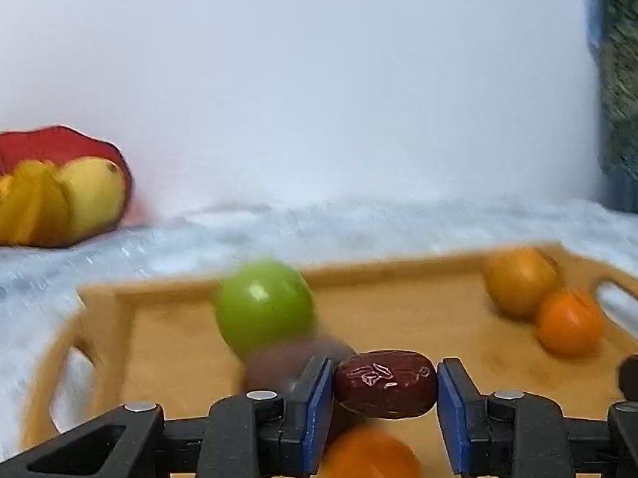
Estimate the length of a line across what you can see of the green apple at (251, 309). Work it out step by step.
Actual size ≈ 5.7 cm
Opposite edges: (216, 323), (308, 287)
Size in pixels = √((308 - 216)² + (323 - 287)²) = 99 px
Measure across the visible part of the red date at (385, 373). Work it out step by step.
Actual size ≈ 1.8 cm
Opposite edges: (385, 350), (385, 417)
Size in pixels = 417 - 350 = 67 px
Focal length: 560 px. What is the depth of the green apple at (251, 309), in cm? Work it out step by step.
Distance from the camera = focal length · actual size / size in pixels = 560 · 5.7 / 99 = 32.2 cm
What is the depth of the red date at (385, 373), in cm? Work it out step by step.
Distance from the camera = focal length · actual size / size in pixels = 560 · 1.8 / 67 = 15.0 cm
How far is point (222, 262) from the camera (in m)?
0.491
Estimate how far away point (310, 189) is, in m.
0.776
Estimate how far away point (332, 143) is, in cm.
76.5
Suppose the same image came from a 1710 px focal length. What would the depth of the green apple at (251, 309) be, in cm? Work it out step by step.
Distance from the camera = focal length · actual size / size in pixels = 1710 · 5.7 / 99 = 98.5 cm
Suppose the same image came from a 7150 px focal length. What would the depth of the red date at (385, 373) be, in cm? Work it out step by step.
Distance from the camera = focal length · actual size / size in pixels = 7150 · 1.8 / 67 = 192.1 cm
